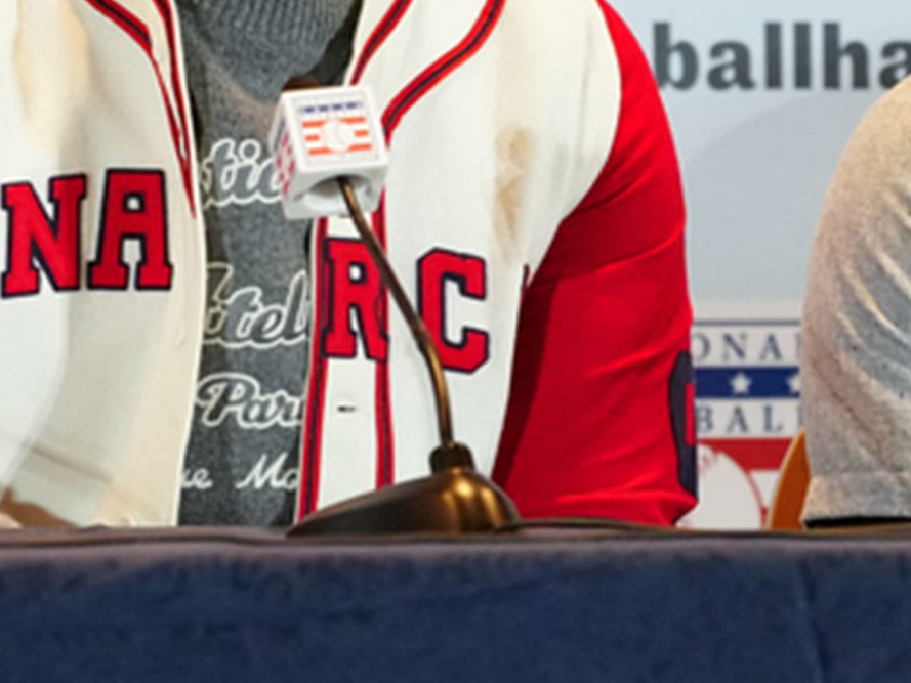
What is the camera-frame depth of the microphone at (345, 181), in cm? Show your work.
Edges: (359, 84), (383, 535)
True span across the line of sight ≈ 23.5 cm
Span in the image = sqrt((383 - 359)^2 + (535 - 84)^2) = 452 px
Focal length ≈ 13320 px
Distance from the camera = focal length * true span / span in the image = 13320 * 23.5 / 452 = 692.5 cm
